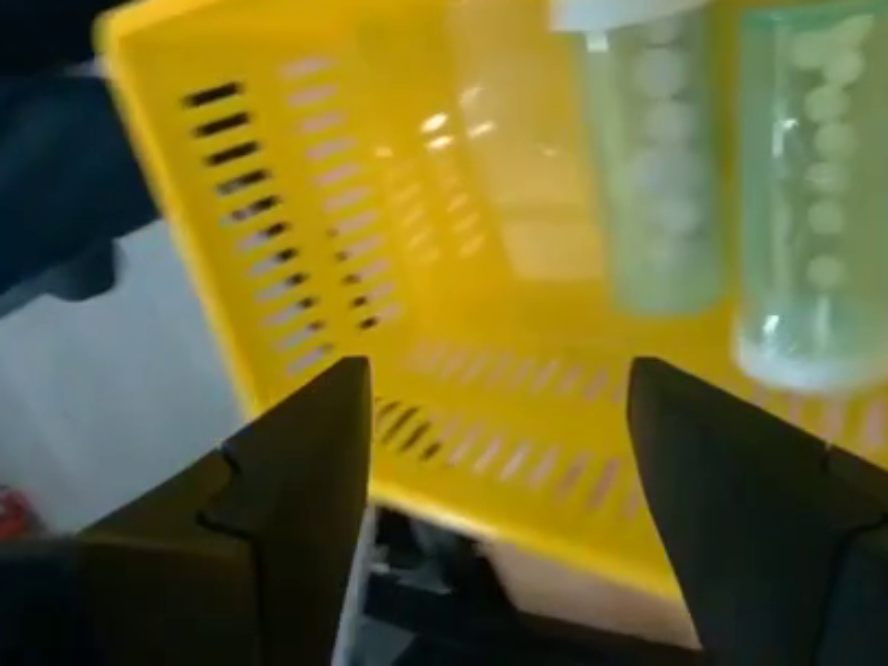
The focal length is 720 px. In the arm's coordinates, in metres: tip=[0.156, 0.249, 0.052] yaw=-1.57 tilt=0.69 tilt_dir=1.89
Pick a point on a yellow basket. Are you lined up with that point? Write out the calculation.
Yellow basket: at (294, 141)
Where the gripper would land if it went straight down: (648, 261)
Error right in the picture: about -0.089 m
Error up in the picture: about 0.007 m
Picture right, in the arm's axes = (cos(yaw), sin(yaw)) = (cos(-1.57), sin(-1.57)) = (0.001, -1.000)
Picture up, in the arm's axes = (-sin(yaw), cos(yaw)) = (1.000, 0.001)
Move = error right * picture right + error up * picture up = -0.089 * (0.001, -1.000) + 0.007 * (1.000, 0.001) = (0.007, 0.089) m
Goal = tip + move = (0.156, 0.249) + (0.007, 0.089) = (0.163, 0.338) m
Length of the move = sqrt(0.007^2 + 0.089^2) = 0.089 m
Lined up (within 0.02 m)? 0.089 >= 0.02, so no
